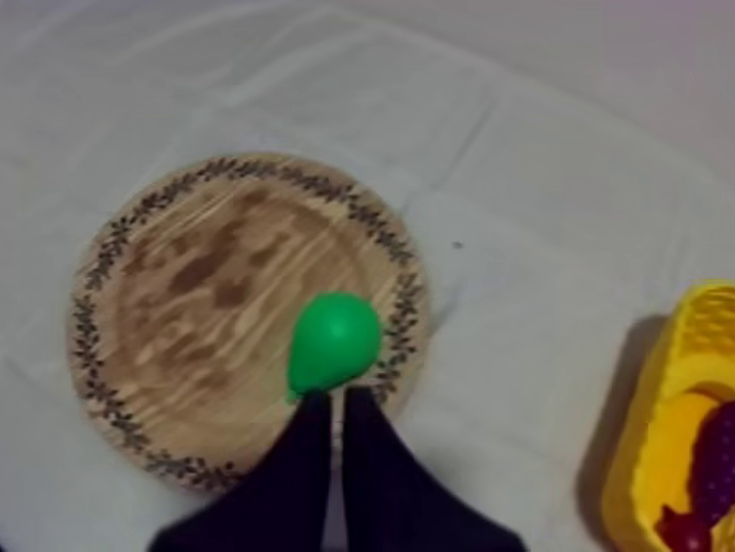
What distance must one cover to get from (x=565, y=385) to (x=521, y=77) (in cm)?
34.7

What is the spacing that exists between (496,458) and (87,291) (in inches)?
14.30

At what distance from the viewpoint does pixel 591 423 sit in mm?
423

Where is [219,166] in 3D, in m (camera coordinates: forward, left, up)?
(0.509, 0.137, 0.101)

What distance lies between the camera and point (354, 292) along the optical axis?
462mm

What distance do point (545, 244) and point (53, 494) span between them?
1.537ft

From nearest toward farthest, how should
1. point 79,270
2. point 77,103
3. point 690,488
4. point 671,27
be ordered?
point 690,488 < point 79,270 < point 77,103 < point 671,27

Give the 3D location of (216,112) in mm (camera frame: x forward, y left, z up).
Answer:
(551, 153, 167)

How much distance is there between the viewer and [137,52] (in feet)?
1.955

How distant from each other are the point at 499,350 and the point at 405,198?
0.160 metres

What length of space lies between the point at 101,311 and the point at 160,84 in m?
0.272

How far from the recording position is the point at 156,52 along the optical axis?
0.595 metres

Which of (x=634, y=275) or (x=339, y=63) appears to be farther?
(x=339, y=63)

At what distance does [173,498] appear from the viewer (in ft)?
1.265

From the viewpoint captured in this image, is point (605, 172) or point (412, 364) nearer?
point (412, 364)

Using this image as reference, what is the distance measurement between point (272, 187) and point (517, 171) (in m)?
0.232

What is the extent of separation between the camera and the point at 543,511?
15.42 inches

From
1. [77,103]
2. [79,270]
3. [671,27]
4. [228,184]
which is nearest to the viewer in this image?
[79,270]

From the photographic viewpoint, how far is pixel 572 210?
0.514 m

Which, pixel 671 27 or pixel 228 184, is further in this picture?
pixel 671 27

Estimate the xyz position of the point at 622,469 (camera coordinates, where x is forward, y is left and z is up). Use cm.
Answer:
(33.9, -17.1, -12.9)

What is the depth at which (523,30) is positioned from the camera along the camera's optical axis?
0.631 meters

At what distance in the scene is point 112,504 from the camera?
380 mm
